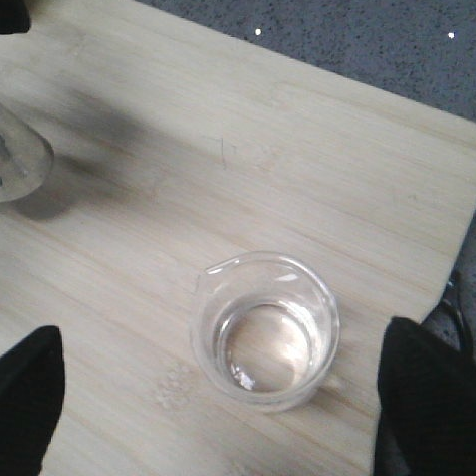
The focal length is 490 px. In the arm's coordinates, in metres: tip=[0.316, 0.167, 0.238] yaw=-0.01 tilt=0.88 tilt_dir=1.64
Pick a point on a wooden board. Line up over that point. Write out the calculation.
Wooden board: at (208, 149)
Going straight down, the gripper lands at: (253, 418)
Offset right in the picture ≈ -0.016 m
Offset up in the picture ≈ 0.135 m
Picture right, in the arm's axes = (cos(yaw), sin(yaw)) = (cos(-0.01), sin(-0.01)) = (1.000, -0.010)
Picture up, in the arm's axes = (-sin(yaw), cos(yaw)) = (0.010, 1.000)
Move = offset right × picture right + offset up × picture up = -0.016 × (1.000, -0.010) + 0.135 × (0.010, 1.000) = (-0.015, 0.135) m
New position = tip + move = (0.316, 0.167) + (-0.015, 0.135) = (0.301, 0.302) m
Length of the move = √((-0.015)² + 0.135²) = 0.136 m
Lined up before the move (within 0.02 m)? 0.136 ≥ 0.02, so no
